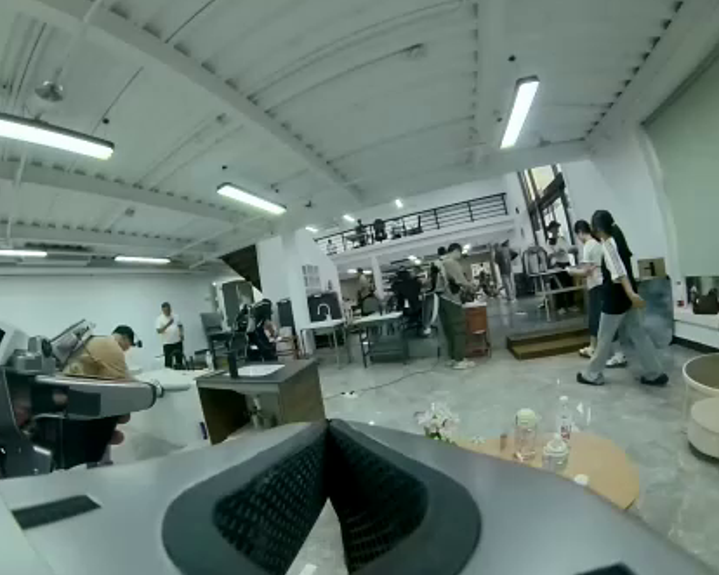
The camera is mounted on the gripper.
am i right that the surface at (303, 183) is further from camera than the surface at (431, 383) Yes.
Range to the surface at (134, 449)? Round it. 6 feet.
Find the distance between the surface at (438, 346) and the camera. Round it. 13 feet.
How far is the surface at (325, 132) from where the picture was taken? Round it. 8 feet.
